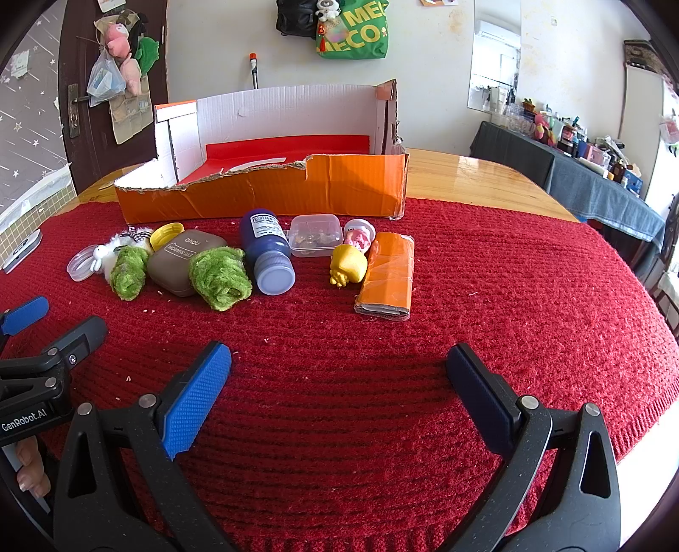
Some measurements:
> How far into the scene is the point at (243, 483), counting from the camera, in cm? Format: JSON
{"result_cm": 6.6}
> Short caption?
Small items on a red knitted cloth
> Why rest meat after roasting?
Resting lets the juices settle, so less is lost when the meat is cut.
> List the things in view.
Open cardboard box, blue bottle, green fuzzy bundles, clear container, orange piece, red cloth, gripper jaws
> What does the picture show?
Black gripper jaws with blue pads reach over a red knitted cloth holding a row of small objects in front of an open orange cardboard box.
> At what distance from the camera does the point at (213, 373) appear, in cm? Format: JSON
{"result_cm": 8.8}
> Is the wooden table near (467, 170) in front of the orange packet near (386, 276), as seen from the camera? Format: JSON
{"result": false}
